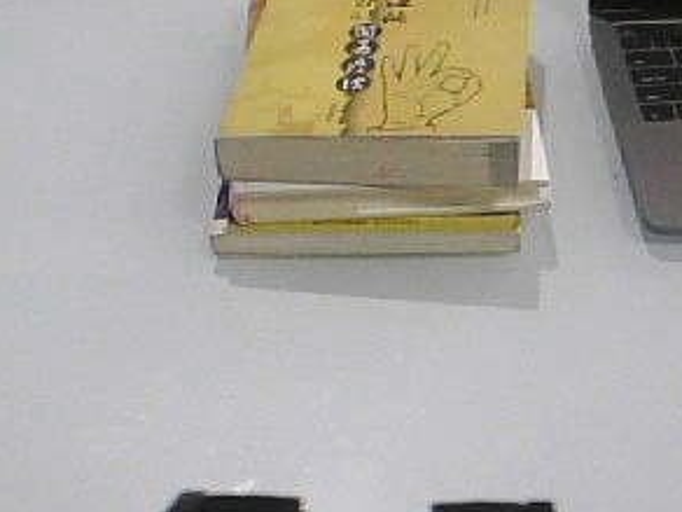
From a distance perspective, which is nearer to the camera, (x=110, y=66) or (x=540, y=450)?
(x=540, y=450)

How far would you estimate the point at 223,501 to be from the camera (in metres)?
0.115

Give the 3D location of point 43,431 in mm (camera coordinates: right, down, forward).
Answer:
(-128, 76, 496)

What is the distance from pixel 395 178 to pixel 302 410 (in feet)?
0.406

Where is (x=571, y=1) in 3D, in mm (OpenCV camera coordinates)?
(150, -166, 755)

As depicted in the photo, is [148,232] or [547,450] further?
[148,232]

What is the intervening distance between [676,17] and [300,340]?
1.129 ft

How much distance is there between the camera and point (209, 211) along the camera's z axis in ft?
1.994

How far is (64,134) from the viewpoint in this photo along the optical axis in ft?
2.192

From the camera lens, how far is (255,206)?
0.564m

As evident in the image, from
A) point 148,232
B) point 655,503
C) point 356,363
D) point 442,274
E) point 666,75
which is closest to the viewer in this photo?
point 655,503

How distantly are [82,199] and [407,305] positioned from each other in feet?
0.638

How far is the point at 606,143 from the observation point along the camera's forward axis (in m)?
0.632

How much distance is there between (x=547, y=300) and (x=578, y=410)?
70 mm

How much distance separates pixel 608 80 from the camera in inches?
26.16

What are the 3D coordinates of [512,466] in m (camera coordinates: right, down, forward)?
(0.070, 0.086, 0.464)

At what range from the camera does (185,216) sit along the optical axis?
605 millimetres

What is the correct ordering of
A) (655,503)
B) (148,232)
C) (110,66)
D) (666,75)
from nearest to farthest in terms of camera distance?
(655,503) → (148,232) → (666,75) → (110,66)

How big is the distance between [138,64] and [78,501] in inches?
13.35

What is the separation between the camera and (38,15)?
2.546 ft

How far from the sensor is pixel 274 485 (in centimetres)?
46.5

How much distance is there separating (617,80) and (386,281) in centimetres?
20.8
